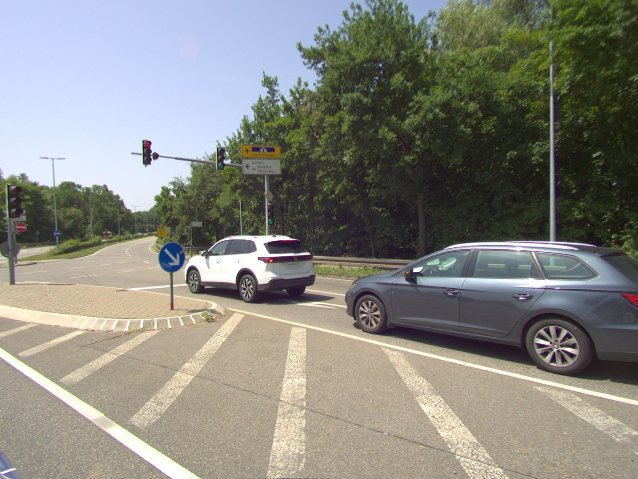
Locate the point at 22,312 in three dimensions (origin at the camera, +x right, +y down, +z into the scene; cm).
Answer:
(-611, 146, 777)

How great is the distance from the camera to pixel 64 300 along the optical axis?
902 centimetres

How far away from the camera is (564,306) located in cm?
455

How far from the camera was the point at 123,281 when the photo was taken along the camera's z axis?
1492 centimetres

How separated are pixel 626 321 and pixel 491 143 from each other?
496 inches

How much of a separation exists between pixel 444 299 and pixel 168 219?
55.5m

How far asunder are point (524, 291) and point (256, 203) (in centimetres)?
2266

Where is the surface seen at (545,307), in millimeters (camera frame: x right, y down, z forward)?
(2546, 742, 4690)

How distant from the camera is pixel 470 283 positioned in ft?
17.3

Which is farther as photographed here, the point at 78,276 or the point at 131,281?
the point at 78,276

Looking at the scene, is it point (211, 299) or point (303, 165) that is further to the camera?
point (303, 165)

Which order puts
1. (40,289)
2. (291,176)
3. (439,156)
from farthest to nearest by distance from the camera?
(291,176)
(439,156)
(40,289)

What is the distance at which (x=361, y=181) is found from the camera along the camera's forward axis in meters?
22.1

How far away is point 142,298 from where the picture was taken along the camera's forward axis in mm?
9265

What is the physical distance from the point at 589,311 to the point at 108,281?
15355mm

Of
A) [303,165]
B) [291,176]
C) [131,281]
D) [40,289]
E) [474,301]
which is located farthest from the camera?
[291,176]

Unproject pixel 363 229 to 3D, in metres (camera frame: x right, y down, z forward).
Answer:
(2.82, -0.61, 26.10)

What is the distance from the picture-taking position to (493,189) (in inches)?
733

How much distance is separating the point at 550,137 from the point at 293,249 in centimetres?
1060

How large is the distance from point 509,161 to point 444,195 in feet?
10.3

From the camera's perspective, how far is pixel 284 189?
949 inches

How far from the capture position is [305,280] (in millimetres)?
9980

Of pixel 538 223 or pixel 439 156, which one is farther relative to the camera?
pixel 439 156
